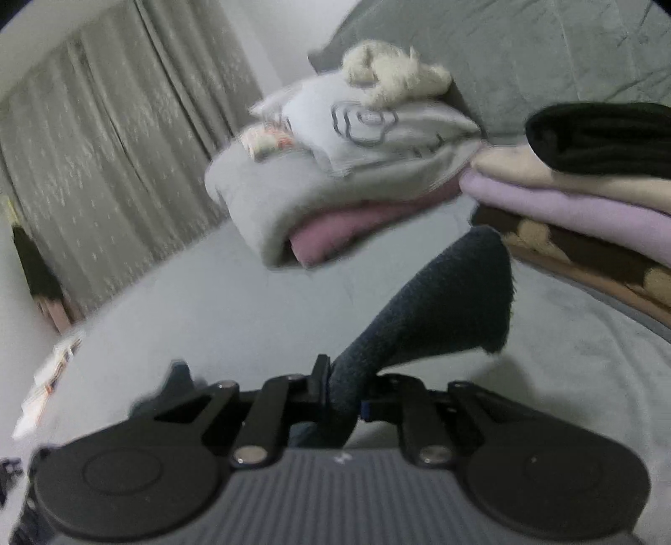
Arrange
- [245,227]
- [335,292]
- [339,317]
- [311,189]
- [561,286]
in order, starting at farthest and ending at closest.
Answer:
[245,227]
[311,189]
[335,292]
[339,317]
[561,286]

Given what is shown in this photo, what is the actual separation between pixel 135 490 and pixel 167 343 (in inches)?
27.36

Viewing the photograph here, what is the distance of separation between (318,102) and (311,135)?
4.64 inches

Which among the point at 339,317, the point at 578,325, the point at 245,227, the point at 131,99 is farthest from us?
the point at 131,99

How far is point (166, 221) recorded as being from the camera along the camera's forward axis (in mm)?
2209

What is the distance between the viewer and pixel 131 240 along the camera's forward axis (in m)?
2.14

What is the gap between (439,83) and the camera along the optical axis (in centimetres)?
62.0

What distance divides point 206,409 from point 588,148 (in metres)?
0.34

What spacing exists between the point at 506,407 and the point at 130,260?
9.199ft

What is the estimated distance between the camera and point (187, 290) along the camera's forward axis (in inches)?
34.29

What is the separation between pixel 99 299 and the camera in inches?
84.53

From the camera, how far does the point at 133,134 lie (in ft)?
6.04

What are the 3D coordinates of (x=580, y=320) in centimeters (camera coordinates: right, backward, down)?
(23.9, -24.5, 3.2)

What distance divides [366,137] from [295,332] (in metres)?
0.40

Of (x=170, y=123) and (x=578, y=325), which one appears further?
(x=170, y=123)

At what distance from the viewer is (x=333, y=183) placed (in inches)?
22.37

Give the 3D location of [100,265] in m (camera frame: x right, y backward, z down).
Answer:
(-2.057, -2.078, -0.202)

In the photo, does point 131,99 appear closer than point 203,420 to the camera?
No

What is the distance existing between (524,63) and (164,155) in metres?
2.46

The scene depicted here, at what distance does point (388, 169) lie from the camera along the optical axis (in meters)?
0.58

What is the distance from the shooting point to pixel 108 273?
6.979 feet

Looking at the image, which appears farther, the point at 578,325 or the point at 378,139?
the point at 378,139

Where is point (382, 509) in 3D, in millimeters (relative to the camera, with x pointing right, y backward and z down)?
(7, -42, 36)
